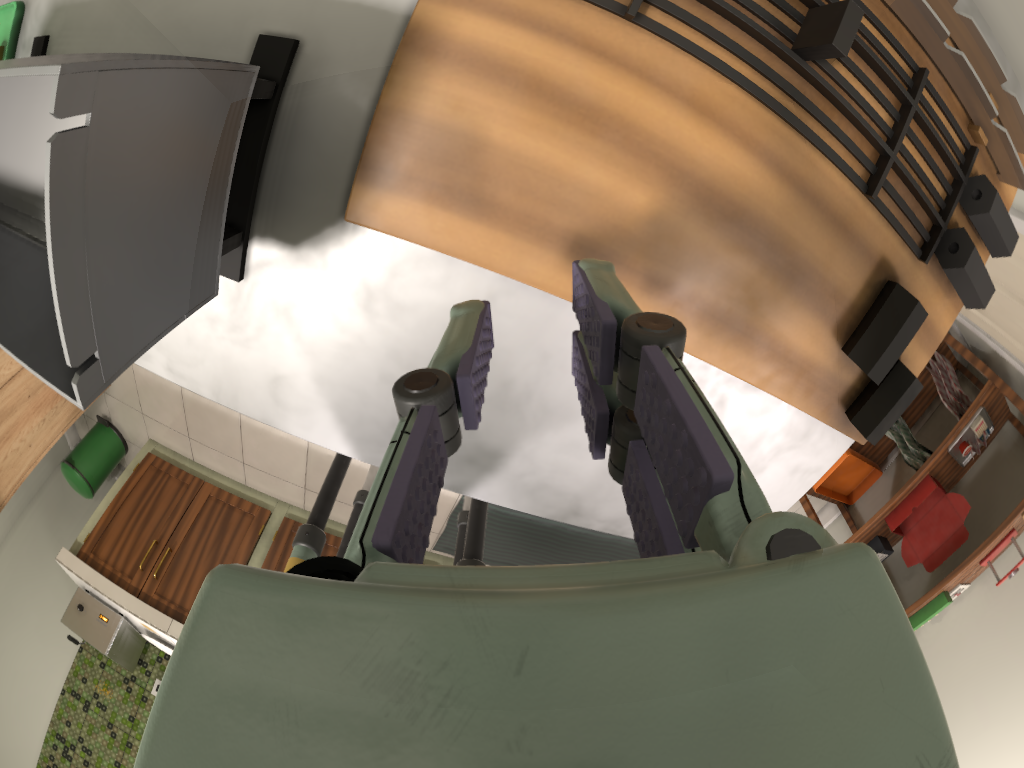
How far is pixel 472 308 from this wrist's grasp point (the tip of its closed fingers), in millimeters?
23

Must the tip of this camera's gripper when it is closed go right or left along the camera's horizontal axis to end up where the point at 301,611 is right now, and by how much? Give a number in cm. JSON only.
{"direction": "left", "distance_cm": 2.8}

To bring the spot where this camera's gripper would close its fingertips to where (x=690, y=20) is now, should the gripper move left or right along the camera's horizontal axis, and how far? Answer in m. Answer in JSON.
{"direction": "right", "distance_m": 0.076}

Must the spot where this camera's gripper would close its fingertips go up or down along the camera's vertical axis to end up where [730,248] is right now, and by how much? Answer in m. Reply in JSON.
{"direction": "up", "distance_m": 0.062}

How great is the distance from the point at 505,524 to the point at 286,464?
3.027 ft

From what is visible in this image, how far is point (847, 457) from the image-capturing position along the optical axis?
4.283ft

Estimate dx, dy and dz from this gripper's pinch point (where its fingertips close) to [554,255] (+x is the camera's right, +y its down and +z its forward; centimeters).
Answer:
(1.5, -5.4, 7.5)

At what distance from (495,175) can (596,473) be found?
0.727ft

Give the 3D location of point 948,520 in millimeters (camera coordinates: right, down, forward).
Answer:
(1504, 470, 802)

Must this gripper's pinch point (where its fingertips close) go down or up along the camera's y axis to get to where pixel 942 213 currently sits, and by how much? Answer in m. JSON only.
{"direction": "up", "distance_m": 0.105}

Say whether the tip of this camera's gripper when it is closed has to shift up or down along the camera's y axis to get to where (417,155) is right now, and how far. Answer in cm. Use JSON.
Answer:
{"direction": "up", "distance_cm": 9.9}

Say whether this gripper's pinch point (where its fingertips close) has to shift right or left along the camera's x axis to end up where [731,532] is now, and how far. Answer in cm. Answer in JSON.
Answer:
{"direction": "right", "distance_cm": 2.3}

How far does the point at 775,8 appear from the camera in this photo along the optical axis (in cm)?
11.7

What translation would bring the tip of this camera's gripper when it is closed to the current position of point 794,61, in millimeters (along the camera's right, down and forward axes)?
(132, -147, -3)

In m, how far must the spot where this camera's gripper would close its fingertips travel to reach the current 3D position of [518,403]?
0.144

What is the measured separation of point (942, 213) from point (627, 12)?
9.87 inches

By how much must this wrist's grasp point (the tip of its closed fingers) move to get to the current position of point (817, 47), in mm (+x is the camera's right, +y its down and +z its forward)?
(134, -143, -22)

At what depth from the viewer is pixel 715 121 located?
0.159 m

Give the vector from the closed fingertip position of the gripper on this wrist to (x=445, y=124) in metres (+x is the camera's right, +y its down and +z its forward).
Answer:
(-0.038, -0.110, 0.038)

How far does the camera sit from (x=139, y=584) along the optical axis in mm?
985
